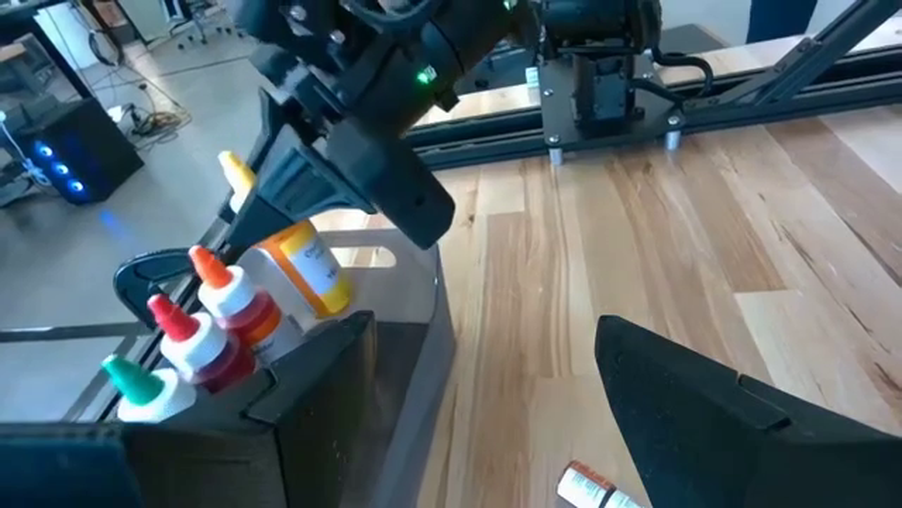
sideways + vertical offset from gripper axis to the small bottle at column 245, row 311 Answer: 4.7 in to the left; 2.0 in down
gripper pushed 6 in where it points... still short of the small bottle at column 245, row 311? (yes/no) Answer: no
